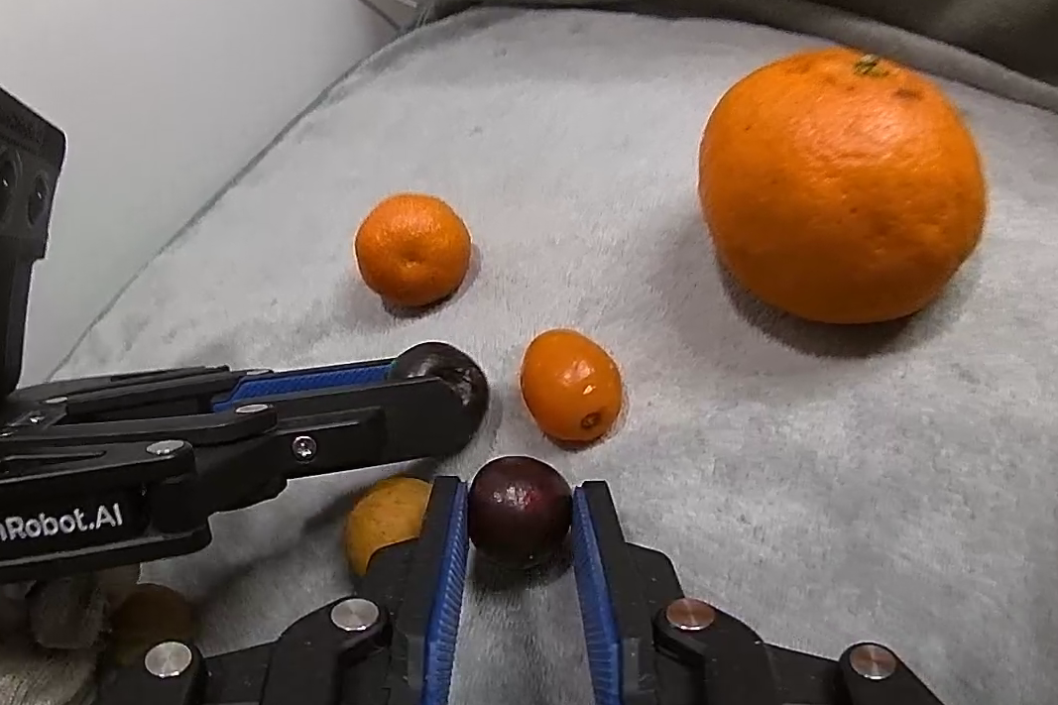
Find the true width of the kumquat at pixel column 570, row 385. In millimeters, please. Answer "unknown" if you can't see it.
24 millimetres
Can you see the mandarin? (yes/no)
yes
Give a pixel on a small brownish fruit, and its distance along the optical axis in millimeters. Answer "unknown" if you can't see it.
column 151, row 615, 139 millimetres
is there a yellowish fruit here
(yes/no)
yes
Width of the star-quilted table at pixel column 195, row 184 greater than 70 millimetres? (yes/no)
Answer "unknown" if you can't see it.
unknown
